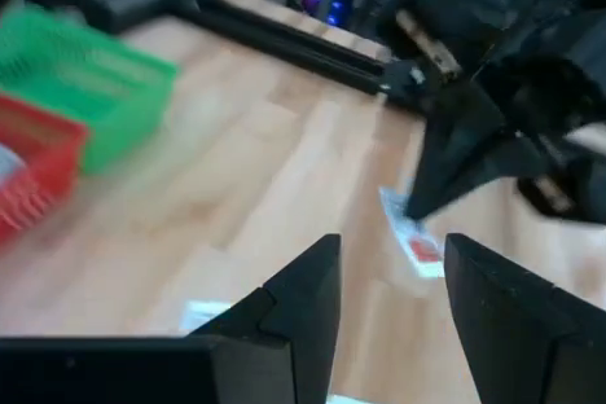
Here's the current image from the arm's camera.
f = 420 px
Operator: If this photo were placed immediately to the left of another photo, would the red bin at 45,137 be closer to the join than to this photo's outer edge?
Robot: no
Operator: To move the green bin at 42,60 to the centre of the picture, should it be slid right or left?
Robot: right
